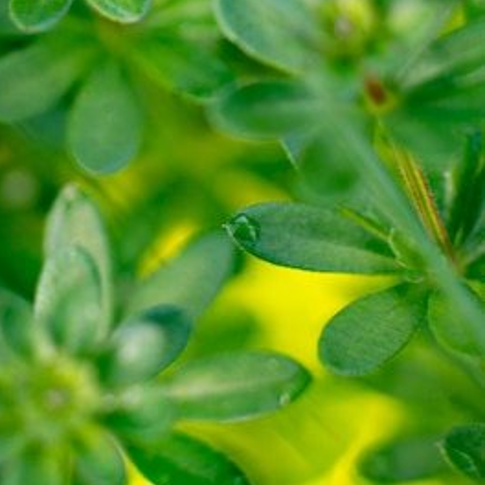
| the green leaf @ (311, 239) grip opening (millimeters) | 5 |
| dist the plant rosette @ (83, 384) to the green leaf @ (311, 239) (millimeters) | 22 |
